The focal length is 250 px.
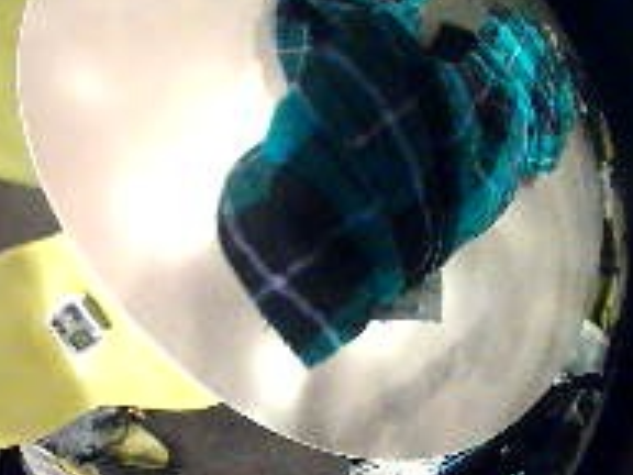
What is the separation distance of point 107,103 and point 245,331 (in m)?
0.18

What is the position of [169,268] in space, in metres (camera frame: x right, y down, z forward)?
(-0.086, 0.019, 0.130)

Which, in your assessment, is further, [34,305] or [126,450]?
[126,450]

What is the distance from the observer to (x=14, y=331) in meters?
0.24

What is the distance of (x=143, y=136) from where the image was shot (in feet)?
0.39

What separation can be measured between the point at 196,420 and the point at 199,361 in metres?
1.21

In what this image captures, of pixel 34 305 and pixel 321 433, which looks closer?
pixel 321 433

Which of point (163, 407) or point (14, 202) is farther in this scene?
point (14, 202)

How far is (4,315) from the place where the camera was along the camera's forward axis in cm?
21.6

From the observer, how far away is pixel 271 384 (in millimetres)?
152

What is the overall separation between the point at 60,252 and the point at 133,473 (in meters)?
1.44

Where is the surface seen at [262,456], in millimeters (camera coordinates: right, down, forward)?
(-147, 1137, 1018)

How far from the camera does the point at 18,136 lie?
0.14 metres

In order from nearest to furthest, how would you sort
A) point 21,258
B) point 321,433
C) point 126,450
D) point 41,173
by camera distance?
point 41,173 < point 321,433 < point 21,258 < point 126,450

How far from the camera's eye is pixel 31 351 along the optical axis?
0.27 metres

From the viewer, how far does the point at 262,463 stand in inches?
40.43

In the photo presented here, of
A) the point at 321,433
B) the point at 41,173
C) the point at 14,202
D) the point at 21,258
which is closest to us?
the point at 41,173

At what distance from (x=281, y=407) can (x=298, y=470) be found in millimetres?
1459

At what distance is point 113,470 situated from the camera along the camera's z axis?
668 mm

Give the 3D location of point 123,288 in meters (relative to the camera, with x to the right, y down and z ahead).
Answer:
(-0.121, 0.034, 0.123)

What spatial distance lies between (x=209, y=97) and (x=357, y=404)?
0.741ft

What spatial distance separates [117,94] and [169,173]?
0.232 ft

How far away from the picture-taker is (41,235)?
66.6 centimetres
